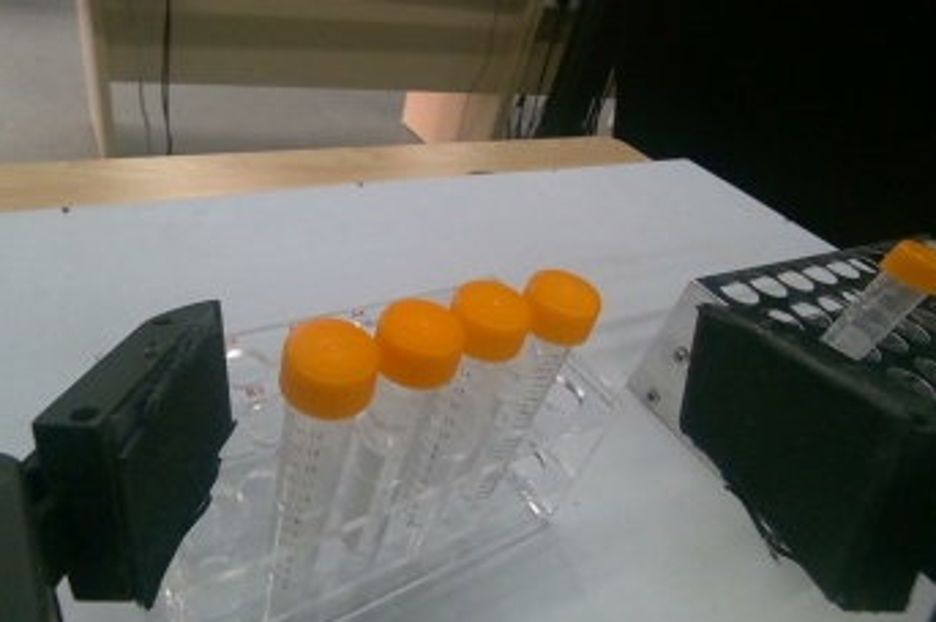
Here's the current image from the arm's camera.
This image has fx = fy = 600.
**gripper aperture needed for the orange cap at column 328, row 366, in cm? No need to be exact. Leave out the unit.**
2

